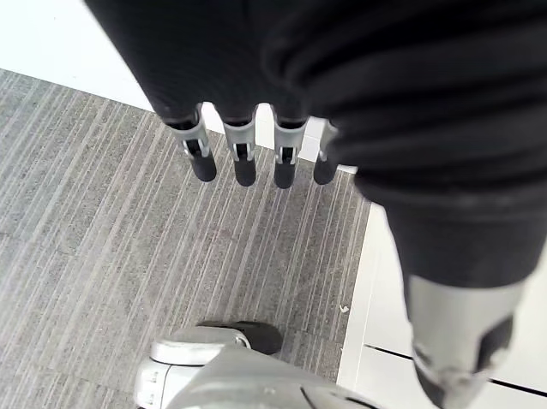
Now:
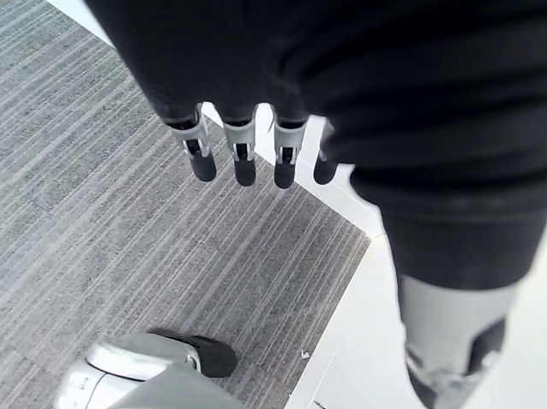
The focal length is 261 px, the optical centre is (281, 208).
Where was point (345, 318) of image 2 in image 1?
[370, 263]
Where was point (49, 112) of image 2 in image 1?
[42, 168]
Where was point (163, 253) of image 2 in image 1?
[185, 259]
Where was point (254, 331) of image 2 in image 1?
[289, 302]
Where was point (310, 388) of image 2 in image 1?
[358, 336]
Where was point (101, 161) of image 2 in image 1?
[102, 195]
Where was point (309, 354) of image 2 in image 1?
[347, 307]
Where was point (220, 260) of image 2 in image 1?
[238, 248]
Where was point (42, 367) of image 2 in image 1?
[115, 389]
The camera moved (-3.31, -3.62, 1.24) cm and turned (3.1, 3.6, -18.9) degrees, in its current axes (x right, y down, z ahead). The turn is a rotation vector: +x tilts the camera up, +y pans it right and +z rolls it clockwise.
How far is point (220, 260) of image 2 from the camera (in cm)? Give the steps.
In image 1: (238, 248)
Lens distortion: small
Without the rotation = (238, 248) rotated by (-3.1, -3.6, 18.9) degrees = (208, 244)
Shift in y = 244 - 260 = -16 px
Pixels from centre = 244 - 208 = 36 px
Depth = (focal length * move down - pixels from centre * move ahead) / shift = (261 * (-3.62) - 36 * 1.24) / (-16) = (-944.82 - 44.64) / (-16) = -989.46 / (-16) = 61.8 cm
